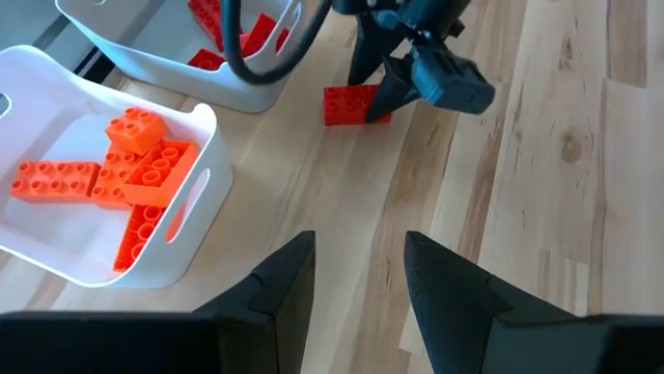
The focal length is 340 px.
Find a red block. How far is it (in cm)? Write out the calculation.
Pixel: (347, 99)
Edges: (323, 106), (368, 104)
Size in pixels = √((368 − 323)² + (106 − 104)²) = 45 px
Actual size ≈ 4.1 cm
Distance = focal length × actual size ÷ size in pixels = 340 × 4.1 ÷ 45 = 31.0 cm
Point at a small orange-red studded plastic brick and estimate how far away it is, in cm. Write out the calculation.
Pixel: (137, 130)
Edges: (117, 147), (154, 113)
Size in pixels = √((154 − 117)² + (147 − 113)²) = 50 px
Actual size ≈ 4.3 cm
Distance = focal length × actual size ÷ size in pixels = 340 × 4.3 ÷ 50 = 29.2 cm
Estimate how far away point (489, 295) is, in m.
0.07
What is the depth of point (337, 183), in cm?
30.2
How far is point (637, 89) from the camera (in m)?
0.34
